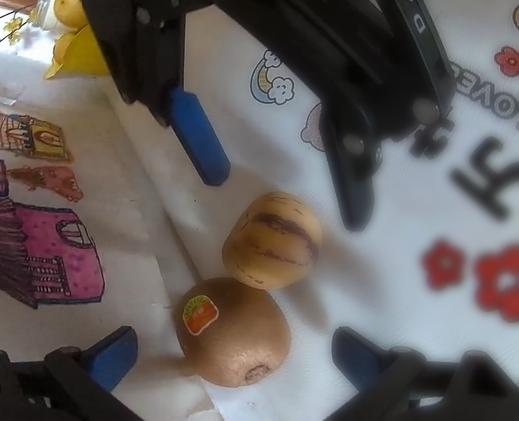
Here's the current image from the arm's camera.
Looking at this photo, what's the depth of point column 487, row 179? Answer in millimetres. 128 millimeters
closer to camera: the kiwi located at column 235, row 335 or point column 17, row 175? the kiwi located at column 235, row 335
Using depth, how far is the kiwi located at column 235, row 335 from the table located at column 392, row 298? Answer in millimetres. 75 millimeters
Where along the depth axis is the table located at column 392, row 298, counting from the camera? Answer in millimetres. 147 millimeters
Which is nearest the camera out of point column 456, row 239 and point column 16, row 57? point column 456, row 239
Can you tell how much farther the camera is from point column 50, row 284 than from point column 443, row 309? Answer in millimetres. 21 millimeters
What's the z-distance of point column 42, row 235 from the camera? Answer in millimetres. 171 millimeters
